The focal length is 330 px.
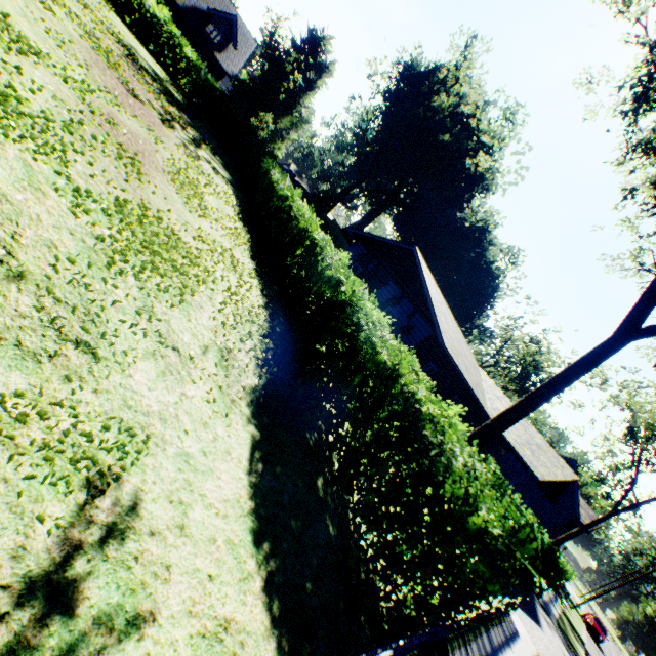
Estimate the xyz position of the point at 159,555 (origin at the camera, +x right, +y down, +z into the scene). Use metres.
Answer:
(-1.81, 2.44, 3.52)

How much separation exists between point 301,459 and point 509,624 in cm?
1204

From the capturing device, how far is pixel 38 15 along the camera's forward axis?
864 centimetres

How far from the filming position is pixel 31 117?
498 cm

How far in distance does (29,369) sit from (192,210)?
636 cm

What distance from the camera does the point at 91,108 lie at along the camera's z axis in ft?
23.3

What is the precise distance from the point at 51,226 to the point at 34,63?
4945 millimetres

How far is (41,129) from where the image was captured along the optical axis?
5023 mm

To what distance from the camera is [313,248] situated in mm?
11625

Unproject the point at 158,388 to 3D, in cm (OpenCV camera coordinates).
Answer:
(-241, 87, 467)

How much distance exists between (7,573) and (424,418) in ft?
19.5

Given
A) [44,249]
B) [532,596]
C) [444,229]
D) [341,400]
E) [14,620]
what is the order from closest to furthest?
[14,620] < [44,249] < [341,400] < [532,596] < [444,229]

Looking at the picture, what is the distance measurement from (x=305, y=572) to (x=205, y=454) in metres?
2.48

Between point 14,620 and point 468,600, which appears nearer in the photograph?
point 14,620

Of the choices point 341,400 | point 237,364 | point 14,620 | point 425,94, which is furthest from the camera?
point 425,94

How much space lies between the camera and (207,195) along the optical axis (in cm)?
1109

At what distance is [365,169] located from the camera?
55406 mm

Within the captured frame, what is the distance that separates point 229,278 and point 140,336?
3.51m

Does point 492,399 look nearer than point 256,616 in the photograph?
No

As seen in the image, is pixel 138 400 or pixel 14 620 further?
pixel 138 400

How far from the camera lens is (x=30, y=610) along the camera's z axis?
8.18ft

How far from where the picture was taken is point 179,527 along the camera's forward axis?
12.8 feet

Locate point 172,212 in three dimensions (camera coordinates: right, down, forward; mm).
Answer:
(-3536, -2626, 7469)
